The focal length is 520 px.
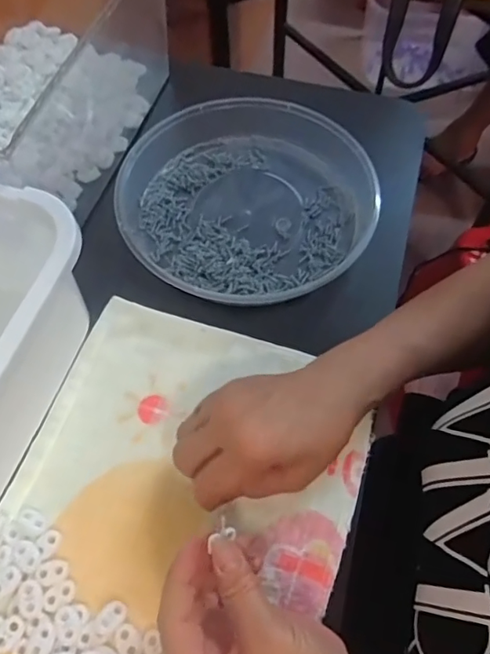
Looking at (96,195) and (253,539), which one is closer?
(253,539)

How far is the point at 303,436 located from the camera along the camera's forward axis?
320mm

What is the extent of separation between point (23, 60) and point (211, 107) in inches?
8.20

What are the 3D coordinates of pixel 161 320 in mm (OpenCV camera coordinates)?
(-71, -6, 444)

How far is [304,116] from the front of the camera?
0.53 meters

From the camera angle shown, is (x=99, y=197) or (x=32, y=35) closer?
(x=99, y=197)

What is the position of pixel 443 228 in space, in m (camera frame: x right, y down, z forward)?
(0.553, -0.274, 1.438)

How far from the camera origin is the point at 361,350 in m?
0.37

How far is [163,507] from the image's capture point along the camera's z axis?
379 mm

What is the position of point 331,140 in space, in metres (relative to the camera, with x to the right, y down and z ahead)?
(0.087, -0.187, 0.519)

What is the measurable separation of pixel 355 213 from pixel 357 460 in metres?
0.23

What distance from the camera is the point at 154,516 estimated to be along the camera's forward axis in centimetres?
37.7

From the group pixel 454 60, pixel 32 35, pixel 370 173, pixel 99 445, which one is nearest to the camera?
pixel 99 445

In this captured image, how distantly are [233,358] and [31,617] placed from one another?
224mm

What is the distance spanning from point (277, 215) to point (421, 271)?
16.63 inches

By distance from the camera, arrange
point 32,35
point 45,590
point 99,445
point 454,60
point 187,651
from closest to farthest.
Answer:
point 187,651, point 45,590, point 99,445, point 32,35, point 454,60

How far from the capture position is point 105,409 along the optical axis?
0.41m

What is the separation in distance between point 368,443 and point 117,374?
205mm

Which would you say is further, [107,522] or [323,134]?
[323,134]

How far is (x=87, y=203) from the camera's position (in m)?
0.51

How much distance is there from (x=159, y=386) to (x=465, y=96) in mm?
1575

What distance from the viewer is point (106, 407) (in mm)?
410

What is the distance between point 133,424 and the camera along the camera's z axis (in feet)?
1.32
